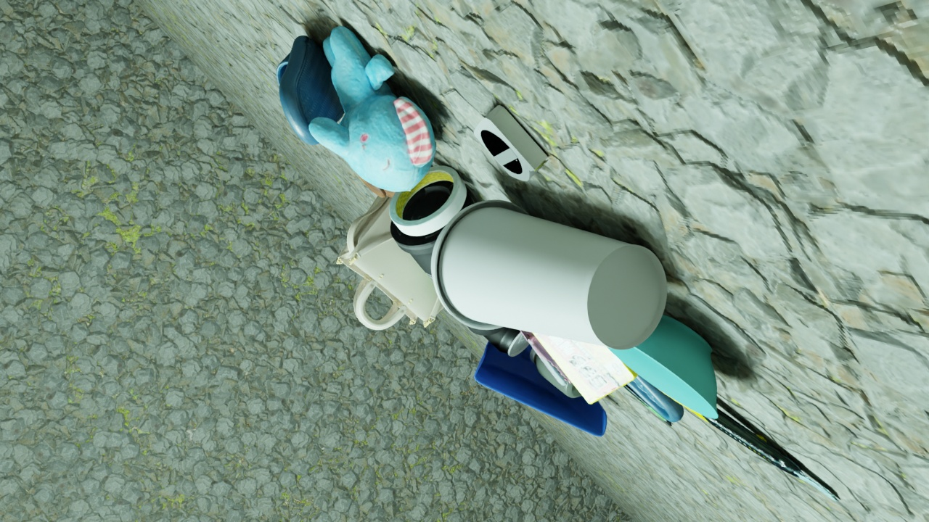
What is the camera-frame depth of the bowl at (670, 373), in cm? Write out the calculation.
Edge pixels: (612, 349), (715, 419)
Physical size across the line of sight ≈ 10.9 cm
Apparent size = √((715 - 612)² + (419 - 349)²) = 125 px
Focal length ≈ 670 px
Depth = focal length × physical size / apparent size = 670 × 10.9 / 125 = 58.4 cm
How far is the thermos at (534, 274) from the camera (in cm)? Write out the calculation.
Edge pixels: (432, 257), (666, 291)
Physical size across the line of sight ≈ 21.3 cm
Apparent size = √((666 - 432)² + (291 - 257)²) = 236 px
Depth = focal length × physical size / apparent size = 670 × 21.3 / 236 = 60.5 cm
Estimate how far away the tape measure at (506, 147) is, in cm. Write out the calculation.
Edge pixels: (483, 118), (535, 171)
Physical size across the line of sight ≈ 6.2 cm
Apparent size = √((535 - 483)² + (171 - 118)²) = 74 px
Depth = focal length × physical size / apparent size = 670 × 6.2 / 74 = 56.1 cm
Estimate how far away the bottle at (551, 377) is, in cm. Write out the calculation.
Edge pixels: (529, 351), (580, 397)
Physical size across the line of sight ≈ 11.2 cm
Apparent size = √((580 - 529)² + (397 - 351)²) = 69 px
Depth = focal length × physical size / apparent size = 670 × 11.2 / 69 = 108.8 cm
